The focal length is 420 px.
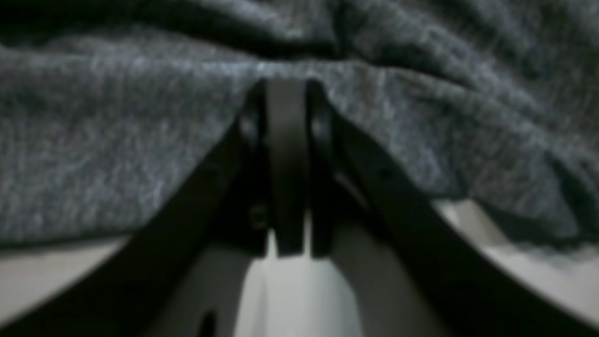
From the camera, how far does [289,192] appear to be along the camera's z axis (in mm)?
97

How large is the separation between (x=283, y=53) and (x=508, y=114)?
7.1cm

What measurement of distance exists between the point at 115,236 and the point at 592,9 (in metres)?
0.164

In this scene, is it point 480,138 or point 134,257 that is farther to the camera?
point 480,138

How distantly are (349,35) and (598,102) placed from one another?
8.1 cm

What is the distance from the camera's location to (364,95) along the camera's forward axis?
0.409 ft

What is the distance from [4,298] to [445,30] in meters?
0.152

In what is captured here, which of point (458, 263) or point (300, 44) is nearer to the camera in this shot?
point (458, 263)

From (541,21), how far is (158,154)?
5.02 inches

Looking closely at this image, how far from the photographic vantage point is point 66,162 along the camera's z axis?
12.2 cm

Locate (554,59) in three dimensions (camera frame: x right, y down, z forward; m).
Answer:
(0.082, -0.035, 0.133)

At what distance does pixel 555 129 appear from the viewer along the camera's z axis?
0.433 feet

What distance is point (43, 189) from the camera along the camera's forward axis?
12.1cm

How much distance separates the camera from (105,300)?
0.054 meters

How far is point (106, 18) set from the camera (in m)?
0.129

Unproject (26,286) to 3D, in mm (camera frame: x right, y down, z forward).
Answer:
(-78, 33, 121)

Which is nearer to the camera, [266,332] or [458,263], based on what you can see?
[458,263]

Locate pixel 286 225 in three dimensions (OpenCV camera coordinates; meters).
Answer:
(-0.003, 0.013, 0.099)

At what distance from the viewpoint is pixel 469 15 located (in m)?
0.131

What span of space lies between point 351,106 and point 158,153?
58mm

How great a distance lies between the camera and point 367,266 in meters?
0.079
